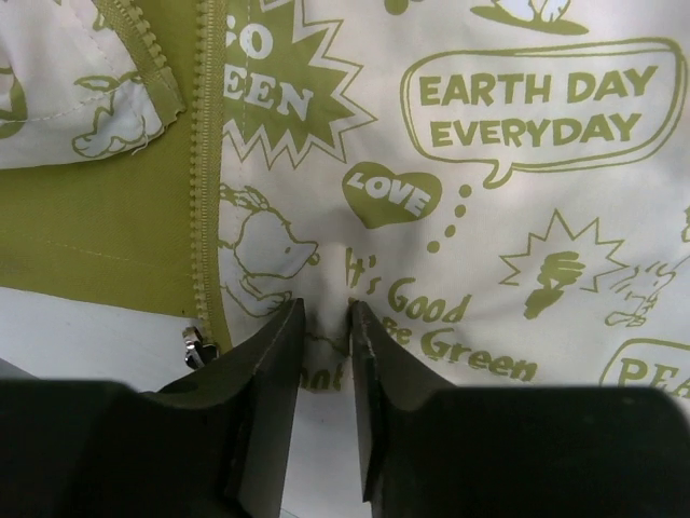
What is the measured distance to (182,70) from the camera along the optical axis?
5.15 inches

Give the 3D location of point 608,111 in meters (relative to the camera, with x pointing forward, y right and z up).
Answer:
(0.123, 0.078, 0.045)

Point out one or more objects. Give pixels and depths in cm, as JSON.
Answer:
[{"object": "jacket", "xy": [518, 216], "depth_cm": 13.1}]

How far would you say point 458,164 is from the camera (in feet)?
0.427

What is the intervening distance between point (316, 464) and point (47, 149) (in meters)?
0.142

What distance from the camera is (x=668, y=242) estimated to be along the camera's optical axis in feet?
0.419

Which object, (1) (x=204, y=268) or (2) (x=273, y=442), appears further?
(1) (x=204, y=268)

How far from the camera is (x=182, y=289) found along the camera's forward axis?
14.8 cm

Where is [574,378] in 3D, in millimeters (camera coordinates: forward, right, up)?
(145, 79, -39)

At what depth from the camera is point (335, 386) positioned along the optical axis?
0.510 feet

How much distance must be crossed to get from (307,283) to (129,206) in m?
0.066

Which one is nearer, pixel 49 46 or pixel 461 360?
pixel 49 46

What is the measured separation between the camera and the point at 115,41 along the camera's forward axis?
0.114 metres

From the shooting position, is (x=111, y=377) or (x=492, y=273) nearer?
(x=492, y=273)

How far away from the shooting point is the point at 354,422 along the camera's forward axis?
16.0 cm

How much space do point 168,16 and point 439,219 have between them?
0.103m

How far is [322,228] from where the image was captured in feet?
0.452

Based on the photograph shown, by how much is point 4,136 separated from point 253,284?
0.262 ft
